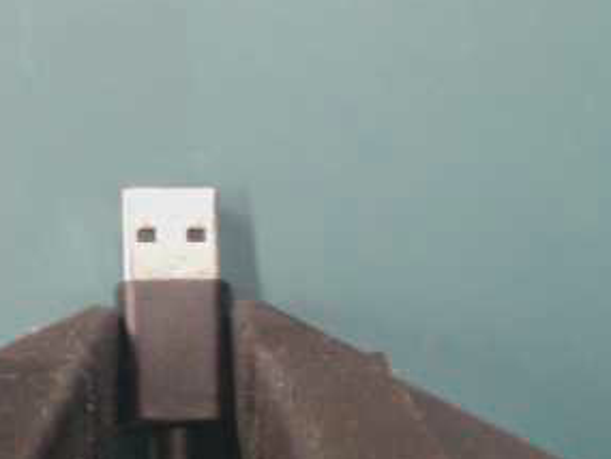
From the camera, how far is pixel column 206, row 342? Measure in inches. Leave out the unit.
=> 6.3
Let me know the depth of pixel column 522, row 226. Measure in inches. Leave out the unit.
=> 6.1
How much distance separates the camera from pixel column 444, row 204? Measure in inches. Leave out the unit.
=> 6.1
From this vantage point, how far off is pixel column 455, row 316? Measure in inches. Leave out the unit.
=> 6.0
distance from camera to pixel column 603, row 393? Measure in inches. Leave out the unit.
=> 5.9
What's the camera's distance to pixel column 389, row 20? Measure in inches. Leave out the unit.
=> 6.3
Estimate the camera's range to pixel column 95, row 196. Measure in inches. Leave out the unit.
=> 6.2
